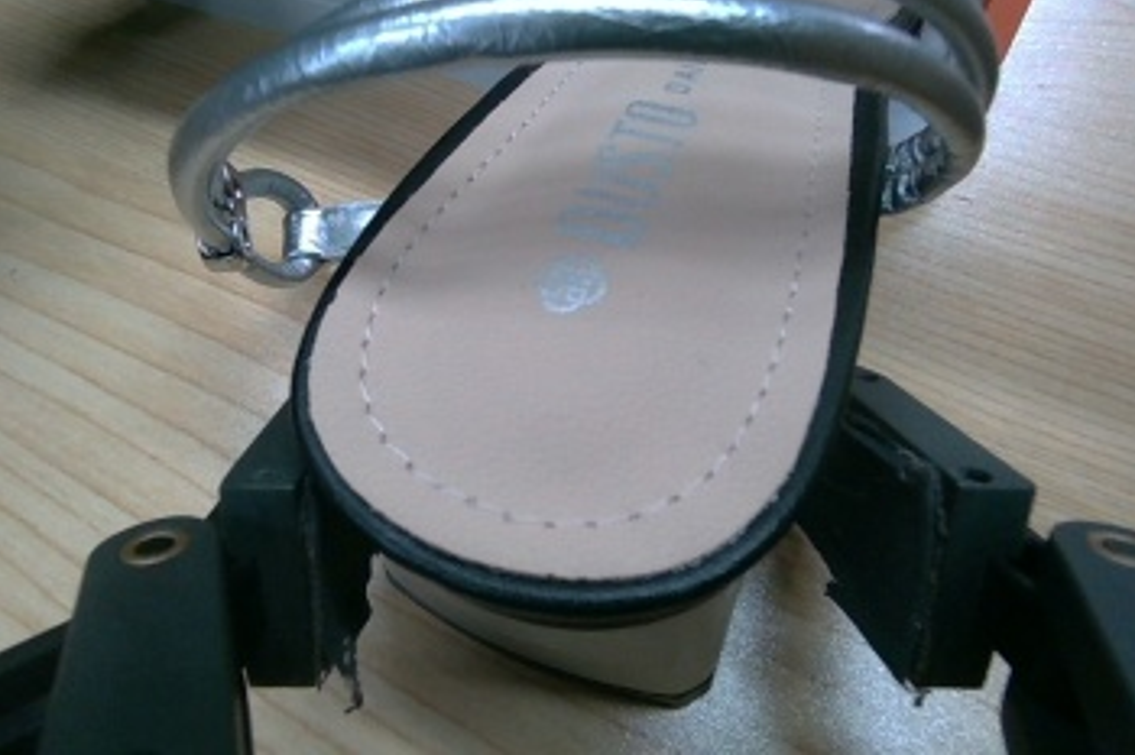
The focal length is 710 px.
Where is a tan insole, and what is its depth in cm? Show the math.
Position in the image: (572, 341)
Edges: (346, 279), (827, 348)
Size in the image = sqrt((827 - 346)**2 + (348 - 279)**2) = 486 px
True size ~ 5.0 cm
Distance = focal length * true size / size in the image = 710 * 5.0 / 486 = 7.3 cm
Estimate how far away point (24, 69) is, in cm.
18.9
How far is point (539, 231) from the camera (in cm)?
7.9
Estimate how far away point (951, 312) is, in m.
0.127
